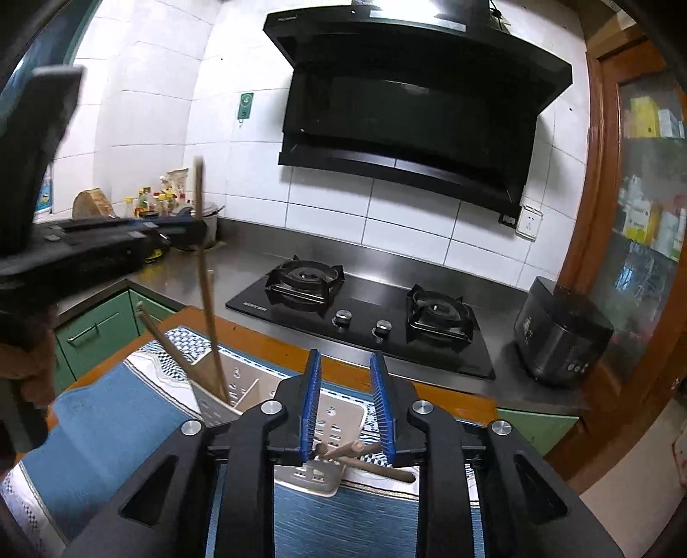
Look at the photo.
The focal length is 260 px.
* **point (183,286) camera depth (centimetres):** 73
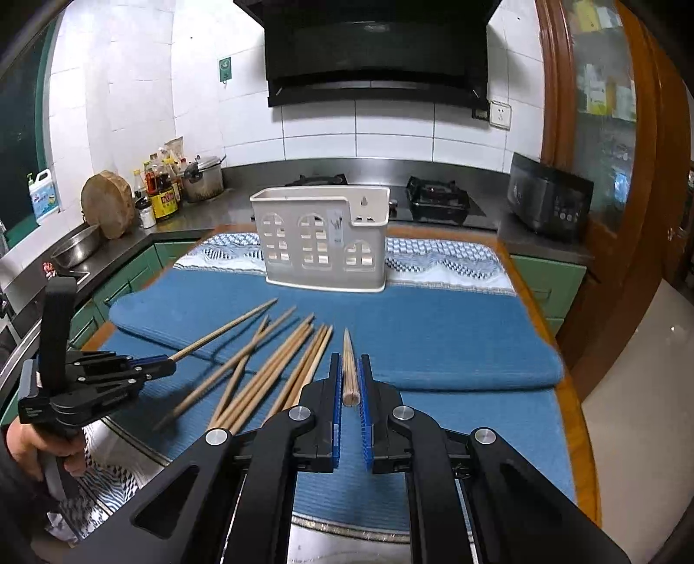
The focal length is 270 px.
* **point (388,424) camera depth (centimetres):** 8
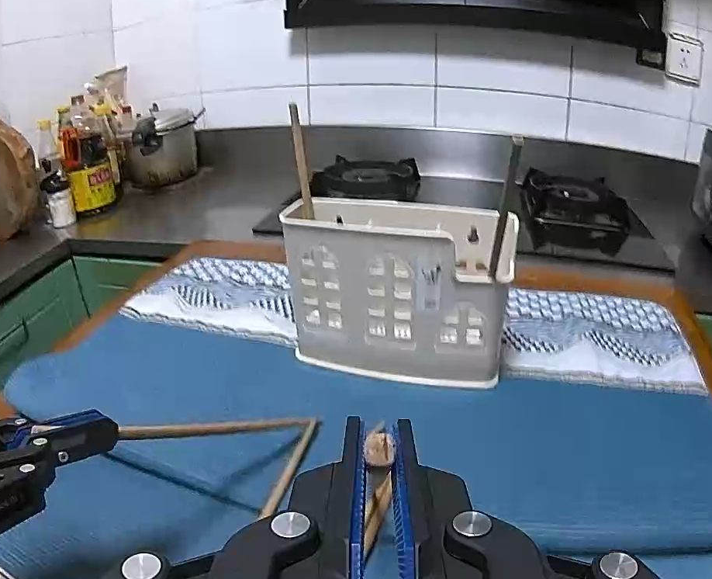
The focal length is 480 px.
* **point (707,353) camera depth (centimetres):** 44
